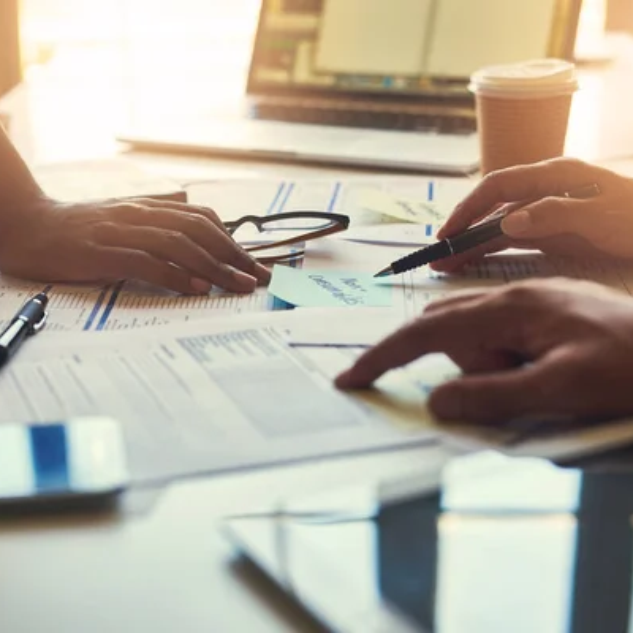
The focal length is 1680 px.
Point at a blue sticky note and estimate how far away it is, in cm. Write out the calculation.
Position in the image: (328, 288)
Edges: (271, 284), (391, 293)
Apparent size = √((391 - 271)² + (293 - 284)²) = 120 px
True size ≈ 7.0 cm
Distance = focal length × true size / apparent size = 1680 × 7.0 / 120 = 98.0 cm
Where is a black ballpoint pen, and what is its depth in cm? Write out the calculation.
Position in the image: (470, 236)
Edges: (374, 276), (597, 185)
Apparent size = √((597 - 374)² + (276 - 185)²) = 241 px
True size ≈ 14.1 cm
Distance = focal length × true size / apparent size = 1680 × 14.1 / 241 = 98.3 cm
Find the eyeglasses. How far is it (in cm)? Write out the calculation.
Position in the image: (291, 227)
Edges: (230, 233), (348, 222)
Apparent size = √((348 - 230)² + (233 - 222)²) = 119 px
True size ≈ 7.7 cm
Distance = focal length × true size / apparent size = 1680 × 7.7 / 119 = 108.7 cm
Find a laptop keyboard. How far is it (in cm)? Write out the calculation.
Position in the image: (367, 117)
Edges: (252, 111), (475, 125)
Apparent size = √((475 - 252)² + (125 - 111)²) = 223 px
True size ≈ 18.3 cm
Distance = focal length × true size / apparent size = 1680 × 18.3 / 223 = 137.9 cm
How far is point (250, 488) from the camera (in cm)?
75.6
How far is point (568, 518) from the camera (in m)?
0.716
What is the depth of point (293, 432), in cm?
79.1
